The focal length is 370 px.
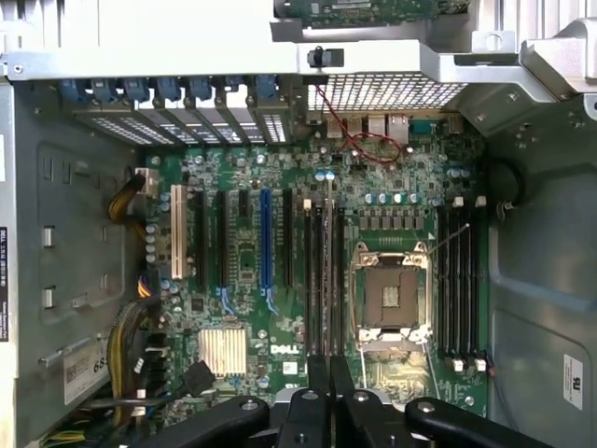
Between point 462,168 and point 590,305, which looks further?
point 462,168

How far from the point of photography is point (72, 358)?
255 mm

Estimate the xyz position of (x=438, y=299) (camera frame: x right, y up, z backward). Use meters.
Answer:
(0.133, -0.067, -0.344)

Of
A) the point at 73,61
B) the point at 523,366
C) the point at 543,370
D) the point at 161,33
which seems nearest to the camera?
the point at 73,61

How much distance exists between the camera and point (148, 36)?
14.43 inches

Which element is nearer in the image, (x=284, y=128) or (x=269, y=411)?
(x=269, y=411)

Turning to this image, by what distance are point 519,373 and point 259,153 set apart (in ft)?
0.960

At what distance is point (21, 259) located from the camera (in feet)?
0.685

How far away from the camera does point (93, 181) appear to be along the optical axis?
0.916ft

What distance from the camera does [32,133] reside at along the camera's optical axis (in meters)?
0.216

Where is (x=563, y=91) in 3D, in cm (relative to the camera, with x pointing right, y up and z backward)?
(14.7, 7.6, -20.1)

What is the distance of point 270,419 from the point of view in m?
0.095

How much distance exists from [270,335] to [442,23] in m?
0.331

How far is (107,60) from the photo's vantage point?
0.197 meters

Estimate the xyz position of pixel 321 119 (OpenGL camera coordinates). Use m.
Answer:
(0.021, 0.094, -0.320)

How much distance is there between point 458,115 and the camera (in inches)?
12.53

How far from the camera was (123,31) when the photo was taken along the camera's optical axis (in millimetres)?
367

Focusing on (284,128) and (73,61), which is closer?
(73,61)

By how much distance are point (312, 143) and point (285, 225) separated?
0.082m

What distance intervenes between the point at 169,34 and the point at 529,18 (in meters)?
0.360

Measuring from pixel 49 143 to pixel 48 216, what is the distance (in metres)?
0.046

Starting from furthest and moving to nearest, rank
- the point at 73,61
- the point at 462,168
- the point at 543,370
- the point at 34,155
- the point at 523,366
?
1. the point at 462,168
2. the point at 523,366
3. the point at 543,370
4. the point at 34,155
5. the point at 73,61

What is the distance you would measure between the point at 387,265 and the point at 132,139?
256 mm
